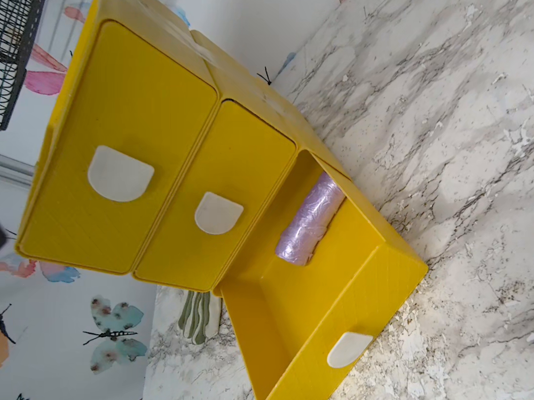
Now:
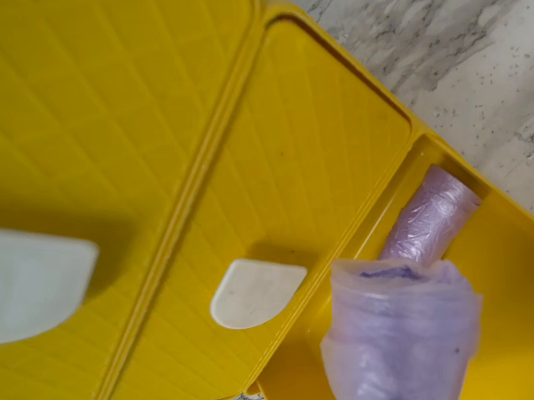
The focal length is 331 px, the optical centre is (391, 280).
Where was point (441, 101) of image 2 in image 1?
[344, 143]
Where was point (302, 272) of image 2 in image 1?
[241, 208]
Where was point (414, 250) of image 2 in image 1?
[309, 213]
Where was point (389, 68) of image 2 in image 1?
[325, 125]
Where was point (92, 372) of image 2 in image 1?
[140, 234]
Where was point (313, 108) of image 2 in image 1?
[241, 131]
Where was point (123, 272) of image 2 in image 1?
[161, 185]
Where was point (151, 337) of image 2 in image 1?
[166, 224]
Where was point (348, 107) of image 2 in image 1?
[257, 133]
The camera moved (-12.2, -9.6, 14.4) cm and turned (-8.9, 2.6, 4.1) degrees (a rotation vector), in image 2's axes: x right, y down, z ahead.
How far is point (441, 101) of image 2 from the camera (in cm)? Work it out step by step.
Match in image 1: (344, 143)
Lens distortion: small, but non-square pixels can throw off triangulation
Depth by eye ≈ 22.7 cm
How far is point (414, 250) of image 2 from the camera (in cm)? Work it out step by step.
Match in image 1: (309, 213)
Lens distortion: small
With the camera's turn undone = (309, 213) rotated by (8.9, -2.6, -4.1) degrees = (282, 163)
Disparity in x = 282 - 414 = -132 px
Pixels from centre = 282 - 391 = -109 px
Depth = (focal length * move right - pixels from centre * move ahead) / disparity = (331 * (-12.2) - (-109) * 14.4) / (-132) = (-4038.2 - (-1569.6)) / (-132) = -2468.6 / (-132) = 18.7 cm
